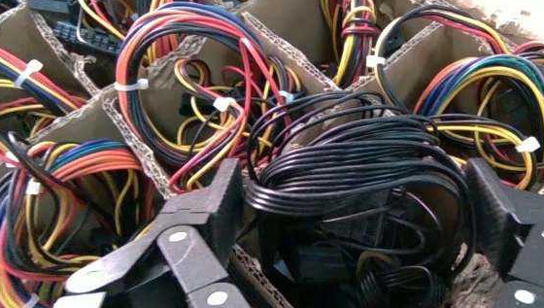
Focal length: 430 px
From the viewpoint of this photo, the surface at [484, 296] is 14 centimeters away.
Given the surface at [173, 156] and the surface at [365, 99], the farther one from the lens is the surface at [173, 156].
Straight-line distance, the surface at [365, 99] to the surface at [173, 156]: 9 centimeters.
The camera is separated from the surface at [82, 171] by 18 centimeters.
